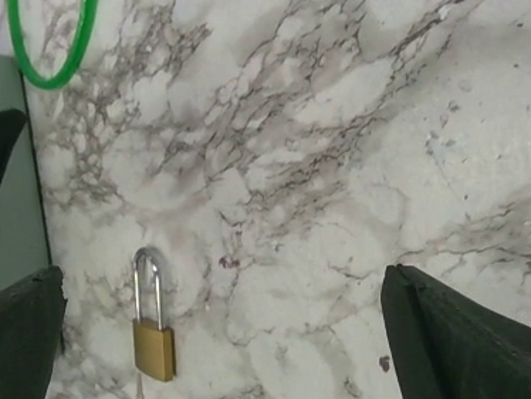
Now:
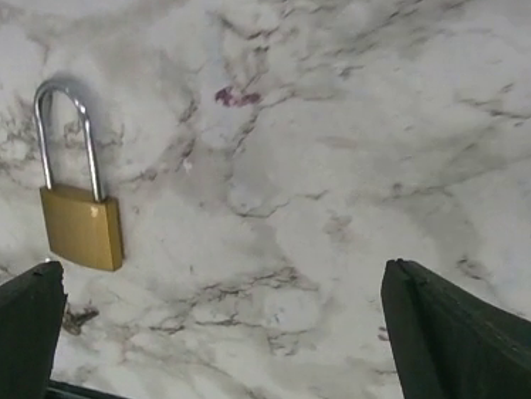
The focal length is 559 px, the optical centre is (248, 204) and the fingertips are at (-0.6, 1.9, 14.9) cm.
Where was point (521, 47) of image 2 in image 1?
[353, 234]
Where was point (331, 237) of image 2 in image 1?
[278, 362]
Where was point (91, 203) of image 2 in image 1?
[157, 331]
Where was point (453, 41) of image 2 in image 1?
[322, 230]
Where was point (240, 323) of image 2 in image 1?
out of view
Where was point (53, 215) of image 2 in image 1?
[138, 338]
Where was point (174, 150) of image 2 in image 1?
[201, 296]
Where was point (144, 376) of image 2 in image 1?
out of view
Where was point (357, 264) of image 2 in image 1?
[293, 383]
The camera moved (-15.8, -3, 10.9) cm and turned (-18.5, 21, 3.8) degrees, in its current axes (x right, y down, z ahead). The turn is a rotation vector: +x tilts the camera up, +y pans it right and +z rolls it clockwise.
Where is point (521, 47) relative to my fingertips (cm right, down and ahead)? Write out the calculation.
In image 1: (353, 234)
Lens distortion: small
Without the rotation = (353, 234) rotated by (18.5, -21, -3.8) degrees = (140, 47)
Parallax in x = 140 − 521 = -381 px
Pixels from centre = 140 − 248 = -108 px
Depth = (focal length × move right − pixels from centre × move ahead) ÷ parallax = (559 × (-15.8) − (-108) × 10.9) ÷ (-381) = (-8832.2 − (-1177.2)) ÷ (-381) = -7655 ÷ (-381) = 20.1 cm
Right of the camera = (x − centre x) × depth ÷ focal length = (521 − 248) × 20.1 ÷ 559 = 9.8 cm
Down from the camera = (y − centre y) × depth ÷ focal length = (47 − 204) × 20.1 ÷ 559 = -5.6 cm
Offset = (right, down, depth) − fingertips = (9.8, -5.6, 20.1) − (-0.6, 1.9, 14.9) = (10.4, -7.5, 5.2) cm
Between the fingers? no
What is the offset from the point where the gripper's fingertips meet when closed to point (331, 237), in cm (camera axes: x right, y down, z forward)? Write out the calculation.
In image 1: (278, 362)
Lens distortion: small
Without the rotation = (278, 362) rotated by (18.5, -21, -3.8) degrees = (73, 183)
Parallax in x = 73 − 331 = -258 px
Pixels from centre = 73 − 248 = -175 px
Depth = (focal length × move right − pixels from centre × move ahead) ÷ parallax = (559 × (-15.8) − (-175) × 10.9) ÷ (-258) = (-8832.2 − (-1907.5)) ÷ (-258) = -6924.7 ÷ (-258) = 26.8 cm
Right of the camera = (x − centre x) × depth ÷ focal length = (331 − 248) × 26.8 ÷ 559 = 4.0 cm
Down from the camera = (y − centre y) × depth ÷ focal length = (237 − 204) × 26.8 ÷ 559 = 1.6 cm
Offset = (right, down, depth) − fingertips = (4.0, 1.6, 26.8) − (-0.6, 1.9, 14.9) = (4.6, -0.3, 11.9) cm
Between the fingers? no
